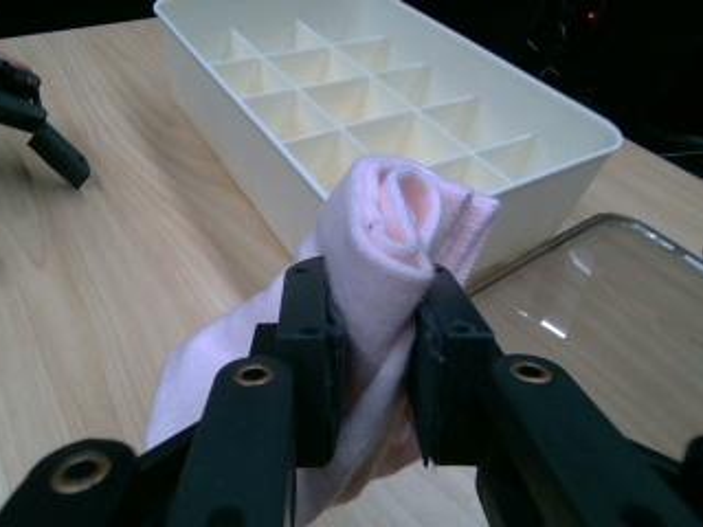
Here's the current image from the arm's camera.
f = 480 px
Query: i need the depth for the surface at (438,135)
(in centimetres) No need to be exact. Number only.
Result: 32
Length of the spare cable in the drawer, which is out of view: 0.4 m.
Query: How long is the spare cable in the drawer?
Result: The spare cable is 0.4 m long.
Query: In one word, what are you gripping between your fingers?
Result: Cloth
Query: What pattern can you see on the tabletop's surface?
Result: The tabletop has a light wood-grain pattern.
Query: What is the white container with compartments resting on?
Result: The white container is resting on the table.
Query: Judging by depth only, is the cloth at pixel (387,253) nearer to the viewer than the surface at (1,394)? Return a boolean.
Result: true
